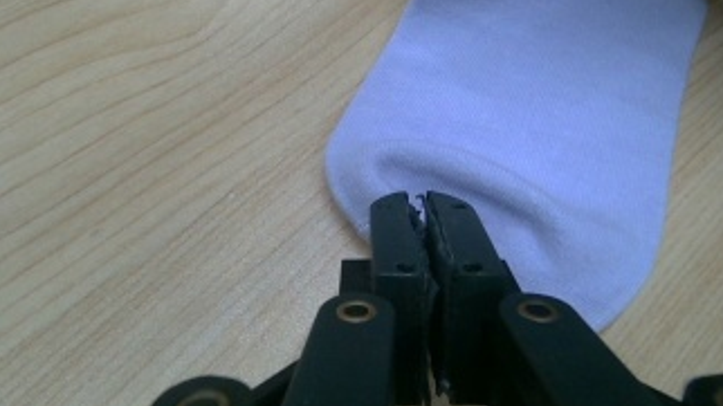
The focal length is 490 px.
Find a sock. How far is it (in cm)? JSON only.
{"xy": [513, 111], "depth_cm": 11.7}
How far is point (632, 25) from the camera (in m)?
0.138
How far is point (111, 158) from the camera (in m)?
0.122
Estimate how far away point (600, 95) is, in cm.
13.2
